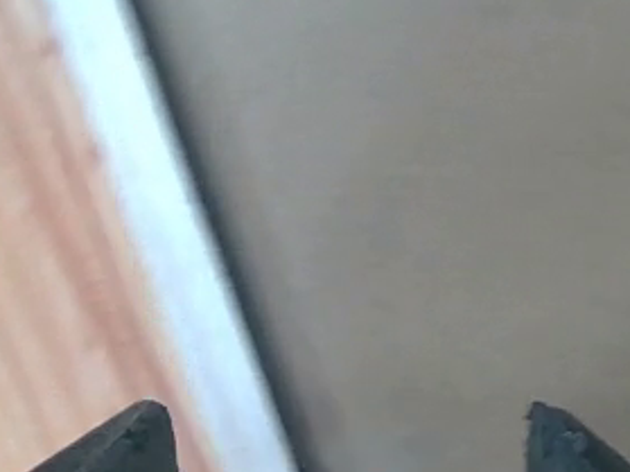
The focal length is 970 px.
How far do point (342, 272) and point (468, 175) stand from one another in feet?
0.111

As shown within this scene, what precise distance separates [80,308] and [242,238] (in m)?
0.043

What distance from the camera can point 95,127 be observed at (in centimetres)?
21.5

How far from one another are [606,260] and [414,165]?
0.044 meters

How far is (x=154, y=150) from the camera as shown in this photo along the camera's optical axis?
20.3cm

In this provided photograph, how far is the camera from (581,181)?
19.3 centimetres

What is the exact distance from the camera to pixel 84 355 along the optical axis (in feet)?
0.738

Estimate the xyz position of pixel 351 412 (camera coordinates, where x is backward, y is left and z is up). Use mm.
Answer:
(-211, -8, -39)

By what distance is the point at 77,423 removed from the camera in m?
0.228

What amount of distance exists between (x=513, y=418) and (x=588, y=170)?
0.054 m

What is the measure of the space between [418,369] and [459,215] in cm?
3.4

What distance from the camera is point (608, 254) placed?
0.193 meters

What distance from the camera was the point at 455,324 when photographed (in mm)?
203

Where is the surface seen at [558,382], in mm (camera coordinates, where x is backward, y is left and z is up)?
(-199, -51, -31)

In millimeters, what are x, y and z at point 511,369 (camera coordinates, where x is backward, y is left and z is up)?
(-201, -42, -28)

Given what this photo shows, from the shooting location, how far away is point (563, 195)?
19.4 cm

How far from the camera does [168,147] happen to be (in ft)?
0.669
